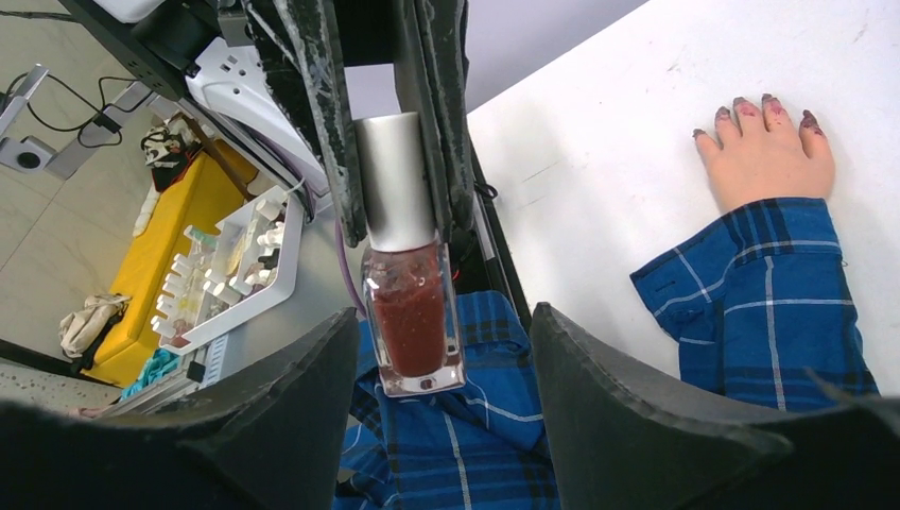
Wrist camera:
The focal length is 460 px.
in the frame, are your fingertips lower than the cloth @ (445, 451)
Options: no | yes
no
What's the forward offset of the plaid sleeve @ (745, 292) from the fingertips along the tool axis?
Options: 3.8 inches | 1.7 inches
3.8 inches
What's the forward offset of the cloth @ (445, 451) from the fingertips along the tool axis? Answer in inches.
0.2 inches.
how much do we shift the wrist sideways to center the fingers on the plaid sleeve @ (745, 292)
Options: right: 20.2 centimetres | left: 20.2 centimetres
right: 20.2 centimetres
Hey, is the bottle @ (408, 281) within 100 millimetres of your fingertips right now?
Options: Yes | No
Yes
